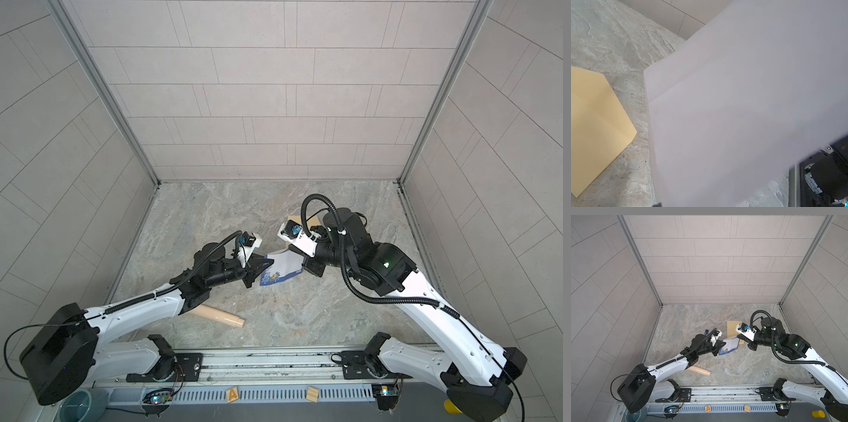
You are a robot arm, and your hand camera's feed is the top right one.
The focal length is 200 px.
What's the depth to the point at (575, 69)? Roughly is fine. Roughly 34 centimetres.
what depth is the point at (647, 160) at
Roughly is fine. I'd estimate 30 centimetres.
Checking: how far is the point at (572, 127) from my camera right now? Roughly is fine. Looks like 27 centimetres.
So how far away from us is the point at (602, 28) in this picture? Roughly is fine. It's roughly 48 centimetres from the lens.
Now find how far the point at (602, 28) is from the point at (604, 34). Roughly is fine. roughly 3 centimetres
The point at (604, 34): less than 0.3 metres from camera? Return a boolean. False
